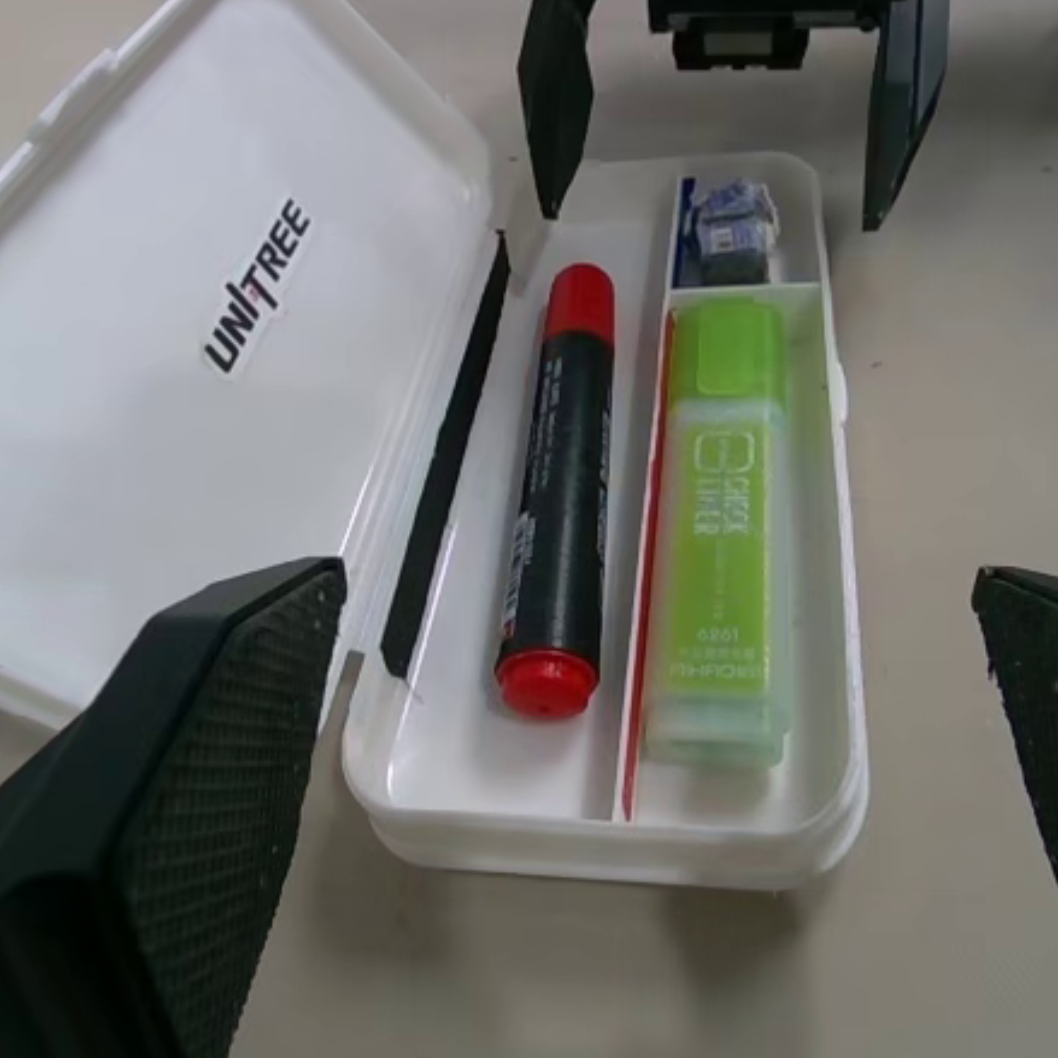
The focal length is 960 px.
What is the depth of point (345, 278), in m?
0.209
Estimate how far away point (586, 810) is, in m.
0.162
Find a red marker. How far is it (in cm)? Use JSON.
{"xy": [553, 488], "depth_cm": 19.3}
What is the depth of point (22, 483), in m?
0.137
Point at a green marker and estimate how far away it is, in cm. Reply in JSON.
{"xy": [716, 524], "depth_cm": 18.3}
